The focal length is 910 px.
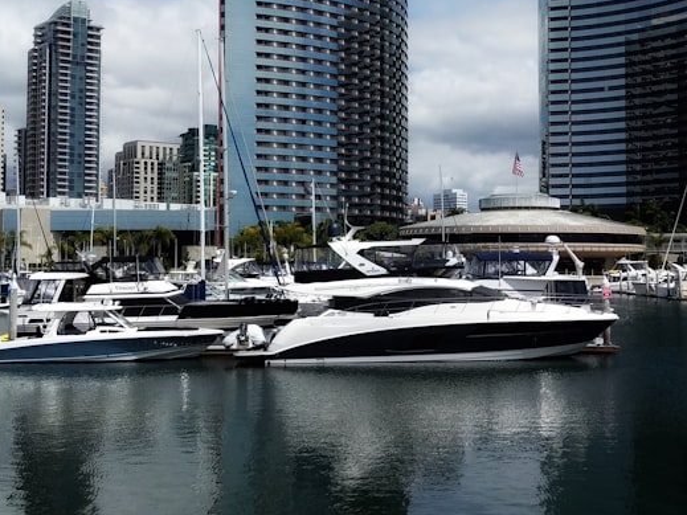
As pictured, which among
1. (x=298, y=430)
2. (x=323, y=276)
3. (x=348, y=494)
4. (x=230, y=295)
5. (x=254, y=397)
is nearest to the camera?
(x=348, y=494)

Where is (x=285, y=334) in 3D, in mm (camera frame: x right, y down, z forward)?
(-3056, 4086, 49855)

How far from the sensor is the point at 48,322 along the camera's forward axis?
183 feet

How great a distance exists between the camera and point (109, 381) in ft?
152

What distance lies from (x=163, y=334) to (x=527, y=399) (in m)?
22.0

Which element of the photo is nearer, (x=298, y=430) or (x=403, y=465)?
(x=403, y=465)

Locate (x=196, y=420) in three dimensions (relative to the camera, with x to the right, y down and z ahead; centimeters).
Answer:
(-555, 618, 3607)

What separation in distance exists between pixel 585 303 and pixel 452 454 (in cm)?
2957

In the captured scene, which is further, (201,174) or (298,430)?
(201,174)

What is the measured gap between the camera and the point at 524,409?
36.6m

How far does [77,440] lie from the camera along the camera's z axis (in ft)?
108

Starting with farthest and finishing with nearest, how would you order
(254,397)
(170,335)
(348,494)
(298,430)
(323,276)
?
(323,276), (170,335), (254,397), (298,430), (348,494)

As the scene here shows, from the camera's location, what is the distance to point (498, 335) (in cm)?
4789

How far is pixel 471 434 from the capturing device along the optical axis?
32045 mm

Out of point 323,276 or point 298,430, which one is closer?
point 298,430

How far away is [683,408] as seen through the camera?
36.0 m

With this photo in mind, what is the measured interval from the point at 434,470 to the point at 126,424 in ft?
44.5

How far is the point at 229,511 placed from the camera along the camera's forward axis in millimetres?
23747

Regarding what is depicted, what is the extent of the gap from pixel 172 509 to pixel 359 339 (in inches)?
984

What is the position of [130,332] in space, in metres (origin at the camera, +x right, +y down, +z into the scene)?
(-11.52, 4.05, 51.34)

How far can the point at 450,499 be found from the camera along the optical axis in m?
24.2

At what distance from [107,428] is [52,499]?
9.57 meters

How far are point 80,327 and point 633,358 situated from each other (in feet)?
103
